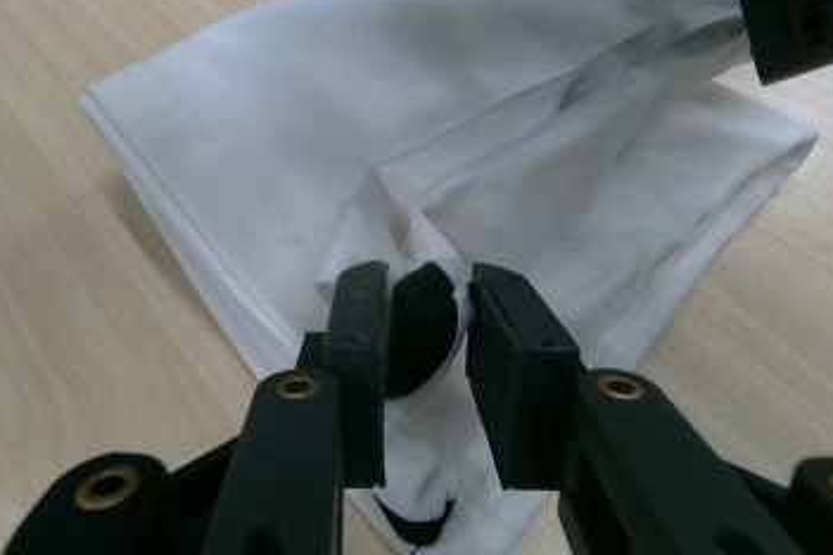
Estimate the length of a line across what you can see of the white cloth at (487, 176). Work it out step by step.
Real size ≈ 21.0 cm
Opposite edges: (133, 185), (791, 169)
Size in pixels = √((791 − 133)² + (185 − 169)²) = 658 px
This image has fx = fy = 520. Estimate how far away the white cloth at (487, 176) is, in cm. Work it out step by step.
Distance = focal length × real size / size in pixels = 520 × 21.0 / 658 = 16.6 cm
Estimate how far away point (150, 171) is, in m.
0.159
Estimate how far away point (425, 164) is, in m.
0.151
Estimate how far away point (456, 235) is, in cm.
13.5
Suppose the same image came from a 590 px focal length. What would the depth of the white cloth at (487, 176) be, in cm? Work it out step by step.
Distance = focal length × real size / size in pixels = 590 × 21.0 / 658 = 18.8 cm
